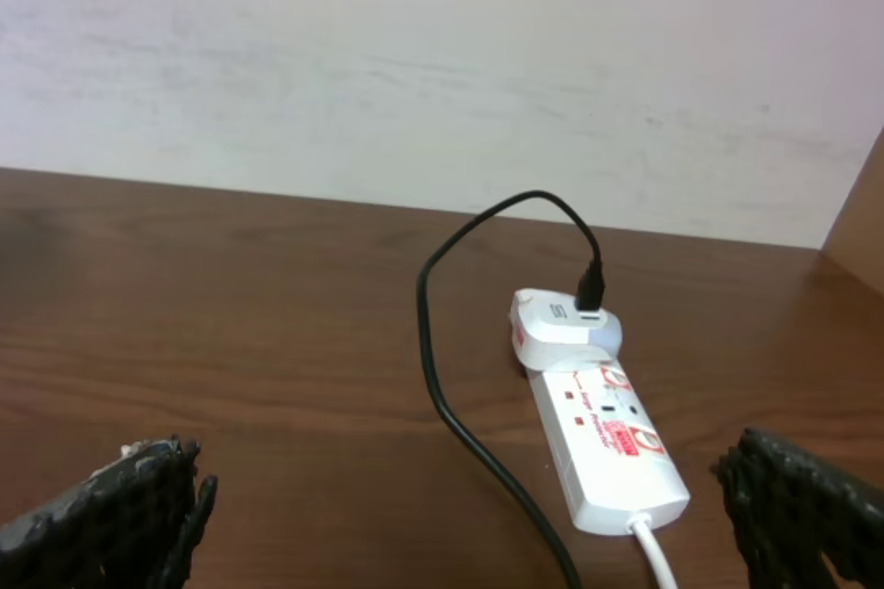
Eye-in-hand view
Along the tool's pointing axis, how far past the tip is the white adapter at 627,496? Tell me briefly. Estimated 12.9 centimetres.
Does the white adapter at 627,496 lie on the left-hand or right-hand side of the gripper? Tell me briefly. Hmm, right.
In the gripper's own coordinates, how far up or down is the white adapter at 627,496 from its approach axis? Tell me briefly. About 13.4 centimetres down.
